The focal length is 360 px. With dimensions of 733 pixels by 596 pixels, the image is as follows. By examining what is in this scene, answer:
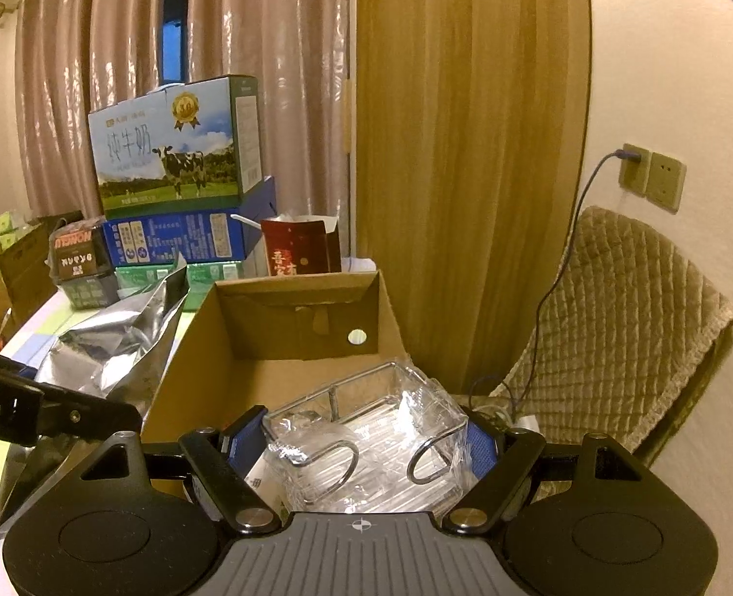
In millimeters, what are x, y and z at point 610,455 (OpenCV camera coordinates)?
(62, 38, 71)

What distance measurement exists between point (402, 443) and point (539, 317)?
732 millimetres

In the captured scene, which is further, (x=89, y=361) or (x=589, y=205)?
(x=589, y=205)

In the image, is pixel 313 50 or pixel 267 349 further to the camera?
pixel 313 50

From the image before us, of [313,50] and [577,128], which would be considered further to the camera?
[313,50]

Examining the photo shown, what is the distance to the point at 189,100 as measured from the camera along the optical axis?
41.3cm

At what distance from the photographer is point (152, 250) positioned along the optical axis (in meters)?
0.539

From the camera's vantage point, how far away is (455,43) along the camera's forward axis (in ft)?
1.800

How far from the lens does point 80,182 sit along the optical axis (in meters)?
1.293

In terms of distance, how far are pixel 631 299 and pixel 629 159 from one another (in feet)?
0.868

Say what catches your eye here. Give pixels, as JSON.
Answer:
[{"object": "plastic-wrapped wire rack", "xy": [366, 441]}]

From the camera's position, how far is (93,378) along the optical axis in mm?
132

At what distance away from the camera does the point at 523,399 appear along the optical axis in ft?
2.579

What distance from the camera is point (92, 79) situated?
3.550ft

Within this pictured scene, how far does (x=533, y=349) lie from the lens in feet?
2.502

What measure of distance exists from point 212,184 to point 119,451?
489 mm

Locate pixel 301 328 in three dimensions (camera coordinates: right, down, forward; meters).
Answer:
(-0.083, 0.039, 0.462)

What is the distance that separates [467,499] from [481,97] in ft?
2.372
